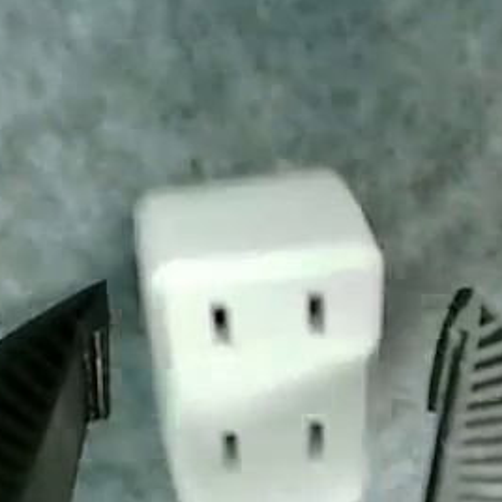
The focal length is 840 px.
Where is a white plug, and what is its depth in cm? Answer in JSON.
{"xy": [261, 268], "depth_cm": 10.7}
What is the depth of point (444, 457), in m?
0.09
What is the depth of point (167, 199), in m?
0.12
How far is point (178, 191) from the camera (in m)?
0.12
